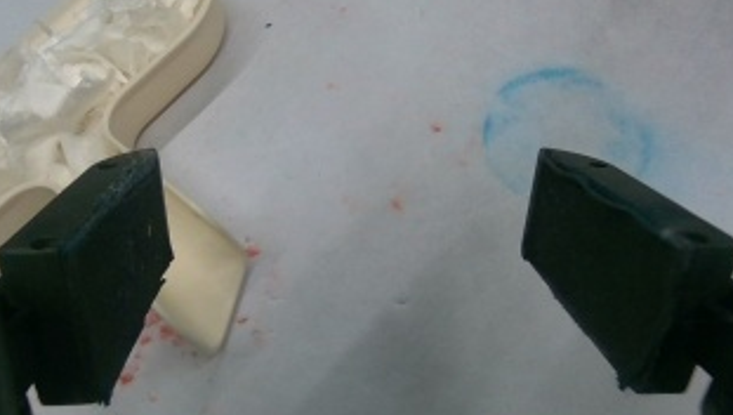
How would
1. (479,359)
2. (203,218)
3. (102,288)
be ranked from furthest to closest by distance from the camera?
1. (203,218)
2. (479,359)
3. (102,288)

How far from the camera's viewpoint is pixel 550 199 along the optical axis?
0.333 ft

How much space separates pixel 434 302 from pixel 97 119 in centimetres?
12.9

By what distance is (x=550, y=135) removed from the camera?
15.8 cm

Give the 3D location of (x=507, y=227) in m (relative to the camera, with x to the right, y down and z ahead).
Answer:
(0.039, 0.006, 0.147)

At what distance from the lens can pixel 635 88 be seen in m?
0.162

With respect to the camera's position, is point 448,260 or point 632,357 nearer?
point 632,357

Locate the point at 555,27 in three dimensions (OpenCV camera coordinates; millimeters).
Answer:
(62, -60, 177)

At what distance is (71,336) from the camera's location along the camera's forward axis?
0.232 ft

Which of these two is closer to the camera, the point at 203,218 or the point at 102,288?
the point at 102,288

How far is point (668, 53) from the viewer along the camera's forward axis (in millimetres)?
166

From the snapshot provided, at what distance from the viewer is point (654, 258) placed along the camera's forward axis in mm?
78

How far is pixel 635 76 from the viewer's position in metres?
0.163

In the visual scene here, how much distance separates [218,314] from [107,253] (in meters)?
0.072

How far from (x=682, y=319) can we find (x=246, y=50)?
17.0 cm

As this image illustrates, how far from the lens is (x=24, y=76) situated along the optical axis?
0.175m

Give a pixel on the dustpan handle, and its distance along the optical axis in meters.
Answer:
[210,286], 0.151 meters

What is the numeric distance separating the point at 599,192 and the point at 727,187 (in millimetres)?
77
